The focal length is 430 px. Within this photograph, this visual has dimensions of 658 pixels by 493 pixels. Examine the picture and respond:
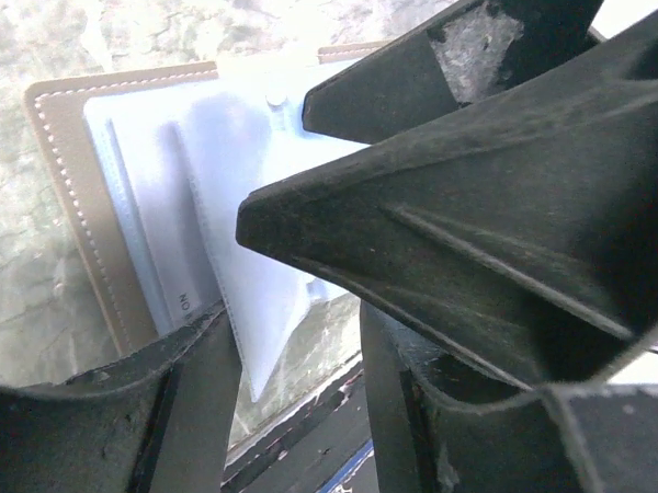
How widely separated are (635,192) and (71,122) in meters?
0.13

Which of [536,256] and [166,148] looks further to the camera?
[166,148]

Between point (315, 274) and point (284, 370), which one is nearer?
point (315, 274)

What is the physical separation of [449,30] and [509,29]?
0.056 feet

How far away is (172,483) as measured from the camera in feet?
0.27

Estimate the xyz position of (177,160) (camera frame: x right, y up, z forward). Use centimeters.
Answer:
(-4.8, 2.7, 13.4)

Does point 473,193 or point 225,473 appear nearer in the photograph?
point 473,193

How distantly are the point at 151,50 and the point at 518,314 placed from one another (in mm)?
125

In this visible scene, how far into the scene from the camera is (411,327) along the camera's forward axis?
0.314 ft

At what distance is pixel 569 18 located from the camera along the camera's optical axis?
0.400 feet

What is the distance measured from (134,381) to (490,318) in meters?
0.07

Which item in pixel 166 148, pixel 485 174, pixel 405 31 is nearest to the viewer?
pixel 485 174

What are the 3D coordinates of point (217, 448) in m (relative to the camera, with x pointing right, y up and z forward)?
(-0.030, -0.054, 0.112)

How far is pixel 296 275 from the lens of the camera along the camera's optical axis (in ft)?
0.55

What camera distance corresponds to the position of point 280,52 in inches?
6.33

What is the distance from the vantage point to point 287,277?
0.16m

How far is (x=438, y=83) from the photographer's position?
0.453 ft

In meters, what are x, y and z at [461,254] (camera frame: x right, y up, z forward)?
(0.026, -0.002, 0.086)

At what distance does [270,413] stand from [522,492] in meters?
0.16

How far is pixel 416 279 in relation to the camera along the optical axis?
0.09 m

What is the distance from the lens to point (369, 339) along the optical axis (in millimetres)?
124

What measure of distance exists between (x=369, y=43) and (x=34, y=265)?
0.521 ft

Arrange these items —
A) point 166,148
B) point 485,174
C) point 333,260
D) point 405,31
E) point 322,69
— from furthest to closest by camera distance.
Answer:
point 405,31 > point 322,69 > point 166,148 > point 333,260 > point 485,174
